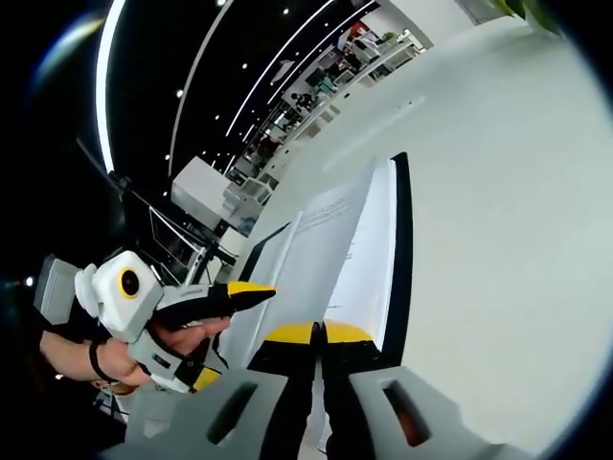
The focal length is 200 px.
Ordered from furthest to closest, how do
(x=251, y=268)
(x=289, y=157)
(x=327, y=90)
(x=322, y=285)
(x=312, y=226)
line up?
(x=327, y=90)
(x=289, y=157)
(x=251, y=268)
(x=312, y=226)
(x=322, y=285)

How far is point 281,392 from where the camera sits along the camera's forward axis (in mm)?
47

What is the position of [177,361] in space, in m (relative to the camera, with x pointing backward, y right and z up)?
(-0.108, -0.108, -0.101)

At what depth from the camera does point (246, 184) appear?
3313 millimetres

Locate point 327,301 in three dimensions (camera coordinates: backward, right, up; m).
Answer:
(-0.185, 0.012, -0.064)

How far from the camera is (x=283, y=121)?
4934 millimetres

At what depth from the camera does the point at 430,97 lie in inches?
9.89

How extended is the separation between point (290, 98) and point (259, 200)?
3.471 meters

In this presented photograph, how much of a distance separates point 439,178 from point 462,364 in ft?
0.509

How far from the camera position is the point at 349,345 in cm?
7.9

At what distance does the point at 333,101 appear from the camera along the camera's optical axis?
193.7cm

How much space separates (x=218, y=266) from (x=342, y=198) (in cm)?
208.7

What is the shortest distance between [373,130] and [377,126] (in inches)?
0.61

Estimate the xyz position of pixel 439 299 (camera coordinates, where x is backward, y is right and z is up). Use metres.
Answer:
(-0.104, 0.077, -0.041)

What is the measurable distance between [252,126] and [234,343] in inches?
236.16

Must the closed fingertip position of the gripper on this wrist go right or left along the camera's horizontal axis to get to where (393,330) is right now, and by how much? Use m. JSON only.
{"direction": "right", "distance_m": 0.048}

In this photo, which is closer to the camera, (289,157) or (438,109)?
(438,109)

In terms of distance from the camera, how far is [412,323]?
11.0cm

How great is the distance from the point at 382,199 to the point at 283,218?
0.331 meters

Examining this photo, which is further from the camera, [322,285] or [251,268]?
[251,268]

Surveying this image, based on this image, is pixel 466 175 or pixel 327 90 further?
pixel 327 90

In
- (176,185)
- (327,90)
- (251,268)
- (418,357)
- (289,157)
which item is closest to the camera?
(418,357)

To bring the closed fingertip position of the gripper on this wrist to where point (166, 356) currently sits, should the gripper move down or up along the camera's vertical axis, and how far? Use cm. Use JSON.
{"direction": "down", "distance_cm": 3.9}

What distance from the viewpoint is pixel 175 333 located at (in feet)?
0.516

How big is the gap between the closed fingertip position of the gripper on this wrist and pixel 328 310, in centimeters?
4.9

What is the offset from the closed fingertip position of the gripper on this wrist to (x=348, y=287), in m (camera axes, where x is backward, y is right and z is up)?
(-0.045, 0.025, 0.016)

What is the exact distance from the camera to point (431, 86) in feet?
0.882
